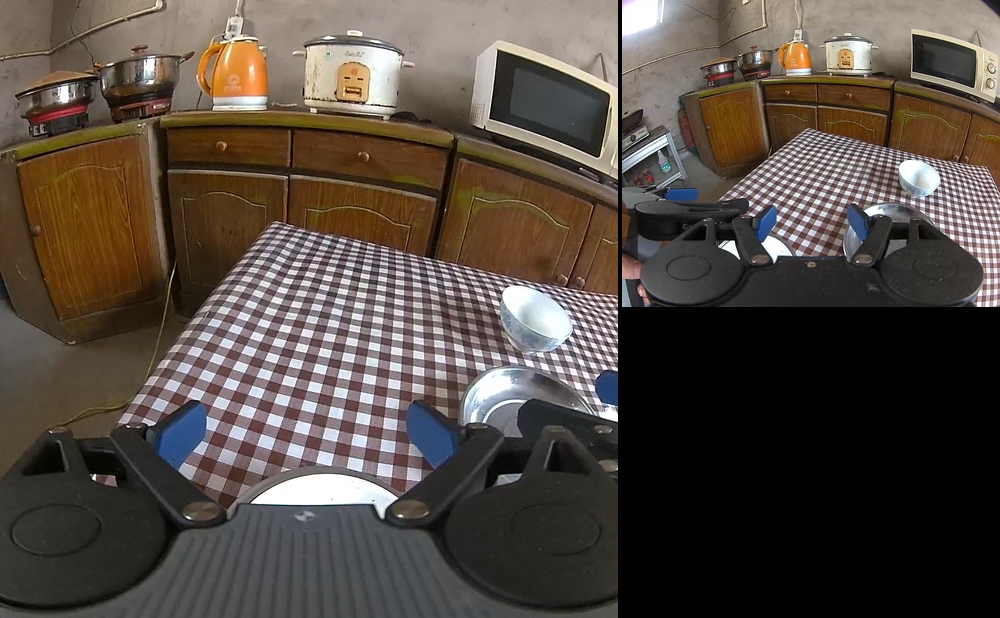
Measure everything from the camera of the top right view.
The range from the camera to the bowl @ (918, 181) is 45.6 centimeters.
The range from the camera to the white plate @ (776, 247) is 29.5 centimeters.
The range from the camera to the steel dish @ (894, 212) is 36.9 centimeters.
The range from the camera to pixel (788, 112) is 100.5 centimeters.
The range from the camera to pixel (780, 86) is 94.4 centimeters.
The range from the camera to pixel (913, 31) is 50.2 centimeters.
